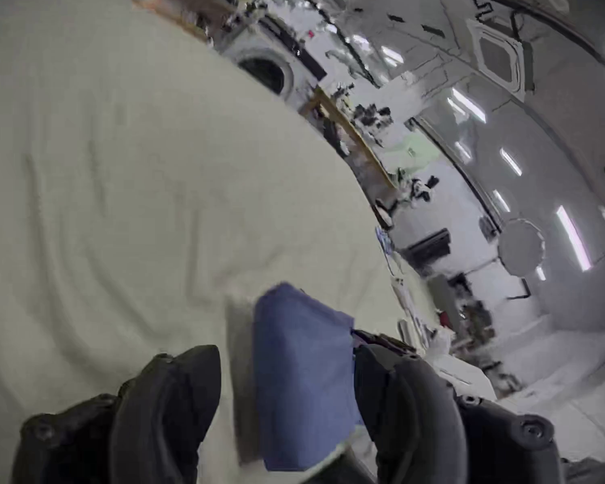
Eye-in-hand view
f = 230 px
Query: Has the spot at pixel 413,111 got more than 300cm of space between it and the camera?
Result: Yep
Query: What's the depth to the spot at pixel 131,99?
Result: 19.5cm
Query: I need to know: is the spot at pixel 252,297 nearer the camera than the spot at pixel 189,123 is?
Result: Yep
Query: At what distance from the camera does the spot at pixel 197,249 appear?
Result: 19.2cm
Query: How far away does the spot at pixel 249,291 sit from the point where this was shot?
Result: 21.9cm
